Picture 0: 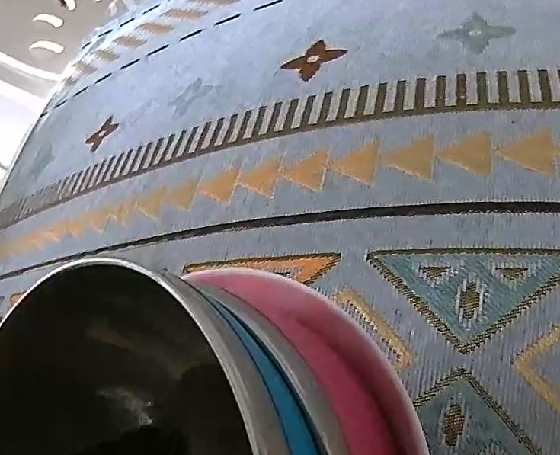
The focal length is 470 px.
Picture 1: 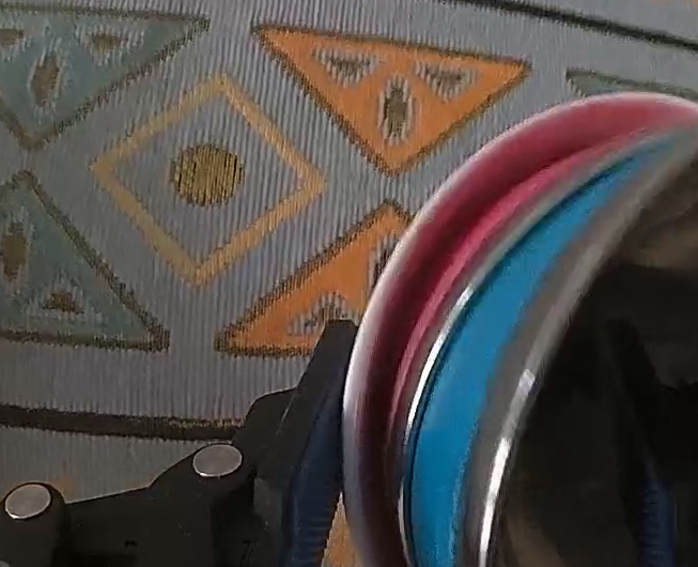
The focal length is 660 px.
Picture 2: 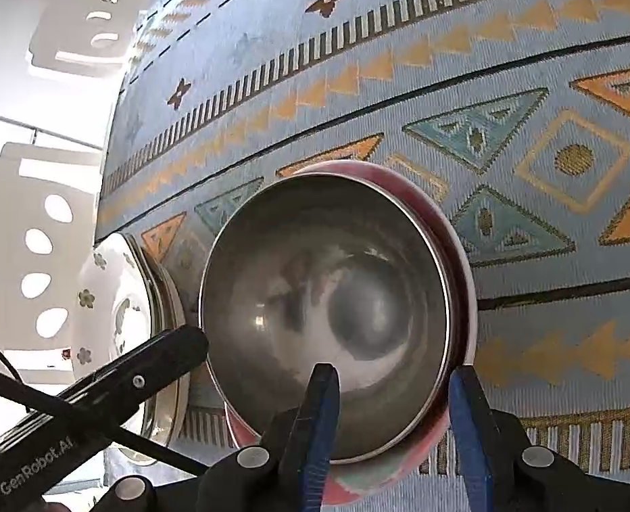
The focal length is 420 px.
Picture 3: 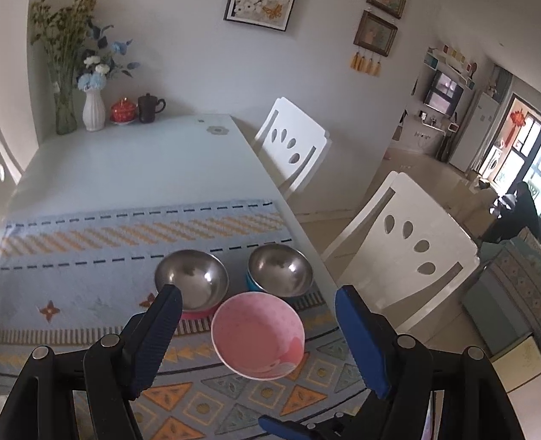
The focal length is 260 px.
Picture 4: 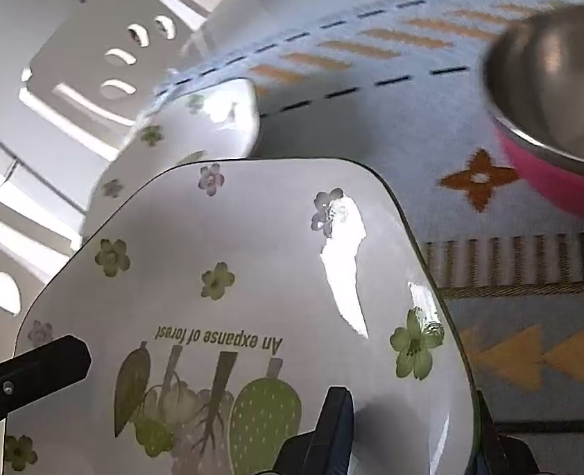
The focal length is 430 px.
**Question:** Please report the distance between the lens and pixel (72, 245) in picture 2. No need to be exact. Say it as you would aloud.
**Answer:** Fifty-eight centimetres.

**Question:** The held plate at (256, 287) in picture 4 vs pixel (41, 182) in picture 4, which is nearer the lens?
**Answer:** The held plate at (256, 287) in picture 4.

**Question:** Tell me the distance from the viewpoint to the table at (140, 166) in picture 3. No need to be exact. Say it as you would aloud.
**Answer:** Sixty-six centimetres.

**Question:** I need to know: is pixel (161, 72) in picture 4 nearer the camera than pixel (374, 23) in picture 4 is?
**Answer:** No.

